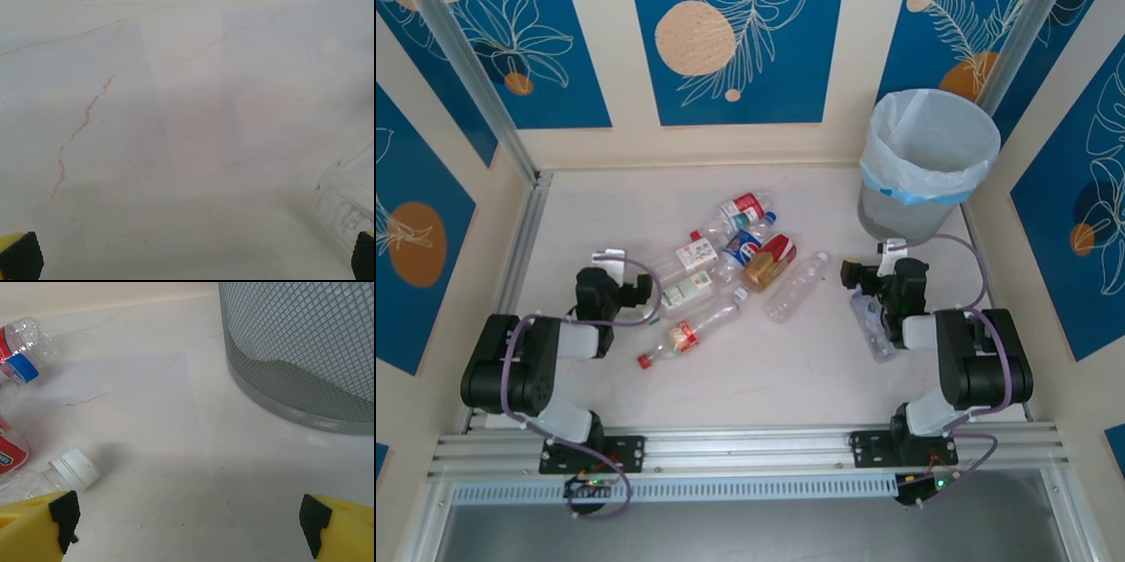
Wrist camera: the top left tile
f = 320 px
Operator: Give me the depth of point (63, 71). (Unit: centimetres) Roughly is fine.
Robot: 23 cm
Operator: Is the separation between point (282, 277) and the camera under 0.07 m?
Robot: no
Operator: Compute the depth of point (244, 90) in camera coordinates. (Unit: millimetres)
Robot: 205 mm
